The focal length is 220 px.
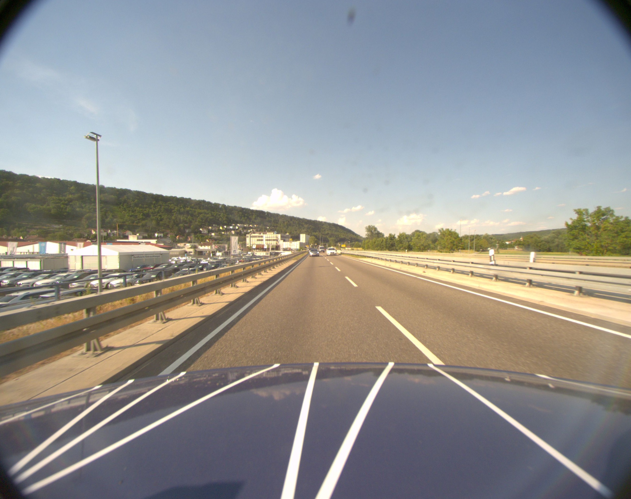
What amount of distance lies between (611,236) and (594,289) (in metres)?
36.9

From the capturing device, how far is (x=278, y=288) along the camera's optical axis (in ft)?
30.5

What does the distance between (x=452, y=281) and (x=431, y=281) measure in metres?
0.83

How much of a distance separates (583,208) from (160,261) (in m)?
70.7

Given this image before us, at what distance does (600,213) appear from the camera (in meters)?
26.0

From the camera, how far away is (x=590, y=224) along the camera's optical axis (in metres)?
26.7

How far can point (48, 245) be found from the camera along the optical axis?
220 feet

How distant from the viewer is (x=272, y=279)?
11953 millimetres

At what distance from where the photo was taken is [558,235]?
28.6 meters

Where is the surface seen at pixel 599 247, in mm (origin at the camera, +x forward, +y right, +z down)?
(25259, 32269, -462)

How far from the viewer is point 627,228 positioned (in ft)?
81.1

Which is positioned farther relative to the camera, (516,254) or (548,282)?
(516,254)

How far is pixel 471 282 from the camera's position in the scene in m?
8.54

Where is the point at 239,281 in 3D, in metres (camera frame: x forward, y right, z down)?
(8.38, -2.90, 1.11)

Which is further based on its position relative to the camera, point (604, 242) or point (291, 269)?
point (604, 242)

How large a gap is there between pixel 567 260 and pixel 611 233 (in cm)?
1934

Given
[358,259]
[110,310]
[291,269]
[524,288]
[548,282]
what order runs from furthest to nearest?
1. [358,259]
2. [291,269]
3. [524,288]
4. [548,282]
5. [110,310]

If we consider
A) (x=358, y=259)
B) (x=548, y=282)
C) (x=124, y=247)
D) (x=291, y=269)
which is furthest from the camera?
(x=124, y=247)

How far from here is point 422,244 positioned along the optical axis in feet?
235

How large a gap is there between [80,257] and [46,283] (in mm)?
21612

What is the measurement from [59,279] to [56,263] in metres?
26.4

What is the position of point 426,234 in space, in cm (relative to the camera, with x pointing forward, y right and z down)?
(7172, 3542, -553)

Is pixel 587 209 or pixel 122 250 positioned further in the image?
pixel 122 250
